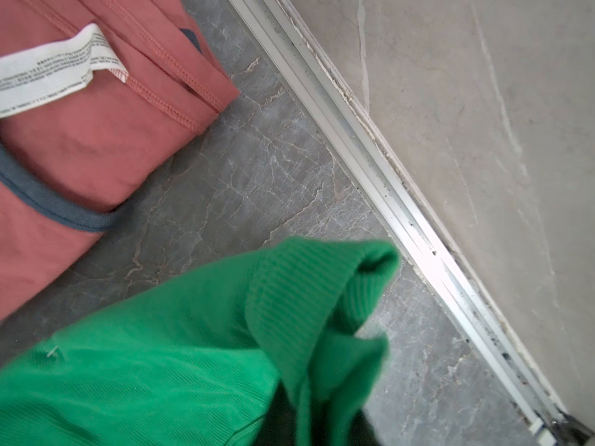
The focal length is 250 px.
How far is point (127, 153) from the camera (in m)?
0.157
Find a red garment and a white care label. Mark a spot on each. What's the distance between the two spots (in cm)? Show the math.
Red garment: pixel (93, 140), depth ≈ 15.3 cm
White care label: pixel (24, 79), depth ≈ 14.5 cm
Offset across the image ≈ 4.5 cm
Depth offset = 15.3 - 14.5 = 0.8 cm
Total distance = √(offset across the image² + depth offset²) = √(4.5² + 0.8²) = 4.6 cm
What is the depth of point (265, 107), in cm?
19.3
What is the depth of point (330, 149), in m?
0.206
